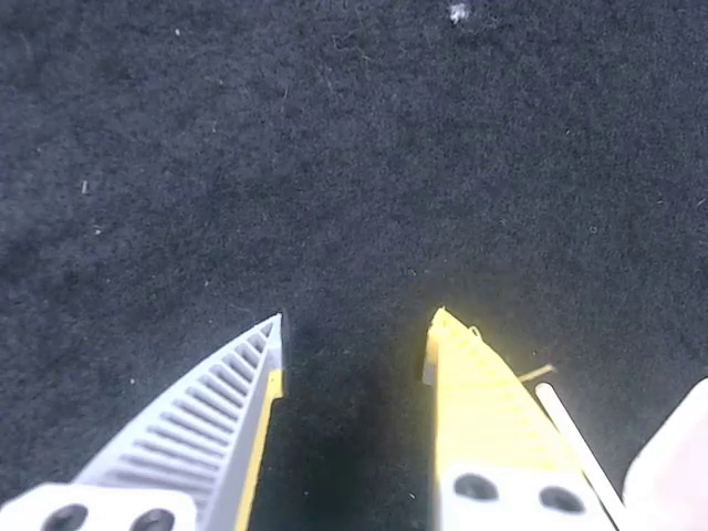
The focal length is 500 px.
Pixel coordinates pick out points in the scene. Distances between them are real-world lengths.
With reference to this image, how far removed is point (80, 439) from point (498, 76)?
16.3cm

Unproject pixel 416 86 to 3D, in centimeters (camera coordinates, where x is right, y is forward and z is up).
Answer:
(2.4, 15.8, 5.4)

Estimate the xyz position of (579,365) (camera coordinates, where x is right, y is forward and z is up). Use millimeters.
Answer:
(81, 172, -36)

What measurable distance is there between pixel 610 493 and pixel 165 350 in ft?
0.506

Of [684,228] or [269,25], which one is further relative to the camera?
[684,228]

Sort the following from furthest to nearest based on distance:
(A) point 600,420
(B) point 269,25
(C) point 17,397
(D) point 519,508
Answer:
(A) point 600,420
(B) point 269,25
(C) point 17,397
(D) point 519,508

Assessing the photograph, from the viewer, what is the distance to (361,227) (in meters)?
0.151

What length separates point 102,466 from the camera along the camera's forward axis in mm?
77

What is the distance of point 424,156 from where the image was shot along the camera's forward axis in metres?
0.158

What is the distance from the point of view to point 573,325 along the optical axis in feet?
0.564

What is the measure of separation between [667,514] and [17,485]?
0.656 ft

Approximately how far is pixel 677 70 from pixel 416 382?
156 millimetres

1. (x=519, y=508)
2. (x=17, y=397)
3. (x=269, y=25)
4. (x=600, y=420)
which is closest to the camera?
(x=519, y=508)

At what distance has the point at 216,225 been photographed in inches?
5.38

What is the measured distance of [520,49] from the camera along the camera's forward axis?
6.72 inches

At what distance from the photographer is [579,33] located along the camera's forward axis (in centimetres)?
17.9

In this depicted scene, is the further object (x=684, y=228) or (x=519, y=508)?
(x=684, y=228)

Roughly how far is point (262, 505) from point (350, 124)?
4.37 inches

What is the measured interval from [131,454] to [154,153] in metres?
0.080

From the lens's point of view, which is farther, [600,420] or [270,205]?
[600,420]

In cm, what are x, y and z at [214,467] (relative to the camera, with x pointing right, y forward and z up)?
(-2.0, 7.9, -3.2)

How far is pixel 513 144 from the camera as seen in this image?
169 mm

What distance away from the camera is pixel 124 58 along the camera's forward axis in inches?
5.18
